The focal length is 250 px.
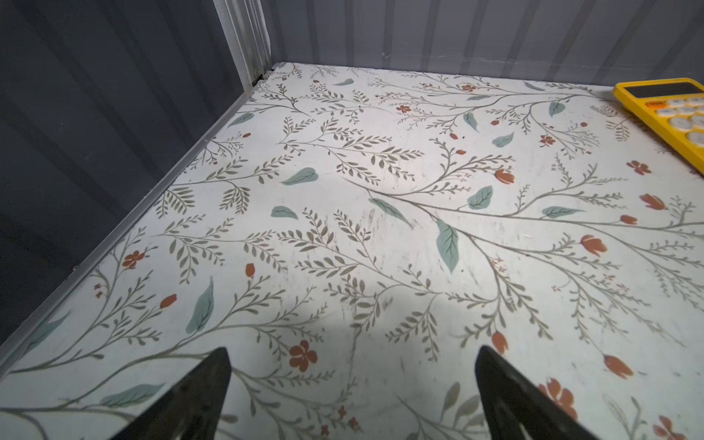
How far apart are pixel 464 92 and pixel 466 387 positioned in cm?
29.0

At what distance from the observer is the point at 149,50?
0.848 feet

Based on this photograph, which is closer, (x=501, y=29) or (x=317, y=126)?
(x=317, y=126)

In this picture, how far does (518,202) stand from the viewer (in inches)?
7.60

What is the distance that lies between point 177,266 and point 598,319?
26.2cm

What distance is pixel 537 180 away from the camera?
8.13 inches

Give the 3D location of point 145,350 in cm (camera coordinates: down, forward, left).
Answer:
(6.8, 13.8, 11.6)

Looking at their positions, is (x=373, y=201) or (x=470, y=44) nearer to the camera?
(x=373, y=201)

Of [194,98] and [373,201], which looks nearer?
[373,201]

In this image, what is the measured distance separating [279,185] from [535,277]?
0.647 ft

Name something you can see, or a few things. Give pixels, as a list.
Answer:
- yellow calculator (670, 110)

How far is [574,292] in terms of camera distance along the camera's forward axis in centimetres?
15.0

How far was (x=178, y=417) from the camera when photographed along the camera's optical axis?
0.068 meters

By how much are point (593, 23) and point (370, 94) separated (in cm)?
27.5

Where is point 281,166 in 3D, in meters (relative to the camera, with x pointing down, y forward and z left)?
(-0.046, 0.226, 0.065)

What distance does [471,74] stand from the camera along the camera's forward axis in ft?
1.059

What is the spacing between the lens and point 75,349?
139mm

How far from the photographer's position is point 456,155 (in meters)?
0.228
